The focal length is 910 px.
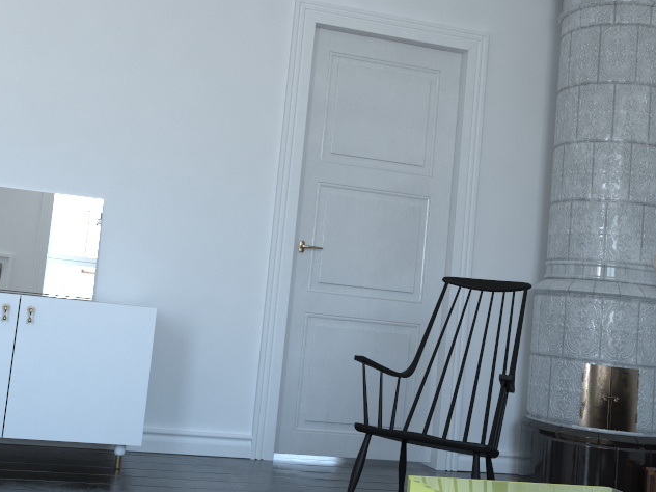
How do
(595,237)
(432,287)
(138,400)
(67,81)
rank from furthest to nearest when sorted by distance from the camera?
(432,287) → (595,237) → (67,81) → (138,400)

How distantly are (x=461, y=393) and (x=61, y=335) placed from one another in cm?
228

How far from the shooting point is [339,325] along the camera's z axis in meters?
5.04

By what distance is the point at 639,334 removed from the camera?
4.76 meters

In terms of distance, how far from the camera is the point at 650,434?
15.6ft

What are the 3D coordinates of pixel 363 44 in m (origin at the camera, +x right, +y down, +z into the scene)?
(0.20, -1.14, 5.14)

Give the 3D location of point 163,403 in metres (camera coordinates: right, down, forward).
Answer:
(-0.84, 0.80, 4.66)

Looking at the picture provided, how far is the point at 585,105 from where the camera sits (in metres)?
4.96

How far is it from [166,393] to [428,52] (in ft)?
7.91

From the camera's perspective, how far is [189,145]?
4.74 m

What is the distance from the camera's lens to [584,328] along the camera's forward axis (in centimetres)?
479

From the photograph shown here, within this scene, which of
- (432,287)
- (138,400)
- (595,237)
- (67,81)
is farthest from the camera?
(432,287)

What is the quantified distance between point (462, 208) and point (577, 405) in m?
1.21

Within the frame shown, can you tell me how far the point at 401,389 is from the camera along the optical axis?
5.14 meters

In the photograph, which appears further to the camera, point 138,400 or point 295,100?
point 295,100

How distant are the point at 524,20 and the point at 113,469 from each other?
3.41 meters

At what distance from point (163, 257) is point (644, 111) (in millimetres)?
2616

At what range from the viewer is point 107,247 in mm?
4584

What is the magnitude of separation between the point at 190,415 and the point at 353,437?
920mm

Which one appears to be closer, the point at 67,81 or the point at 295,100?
the point at 67,81

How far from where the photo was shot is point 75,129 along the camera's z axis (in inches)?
179

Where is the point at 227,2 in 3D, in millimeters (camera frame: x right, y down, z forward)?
(-538, -1311, 4832)

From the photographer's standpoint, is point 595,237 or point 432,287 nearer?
point 595,237
